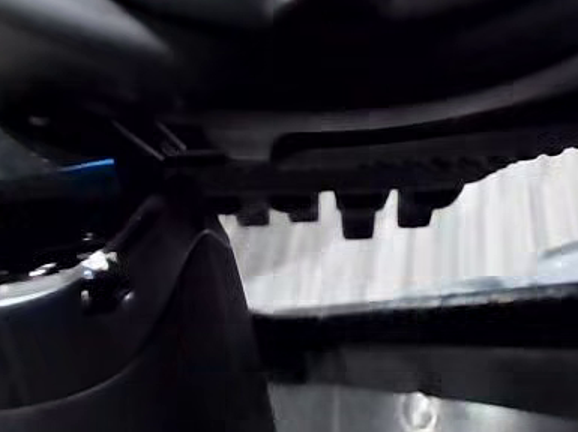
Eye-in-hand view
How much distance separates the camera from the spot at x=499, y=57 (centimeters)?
4.9 centimeters

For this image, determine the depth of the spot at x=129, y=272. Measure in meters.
0.053 meters

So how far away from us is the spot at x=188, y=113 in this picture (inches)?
2.2 inches

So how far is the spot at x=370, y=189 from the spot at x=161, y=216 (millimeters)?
37 millimeters

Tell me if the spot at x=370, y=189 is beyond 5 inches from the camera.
No

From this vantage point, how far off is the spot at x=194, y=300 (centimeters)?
6.2 centimeters

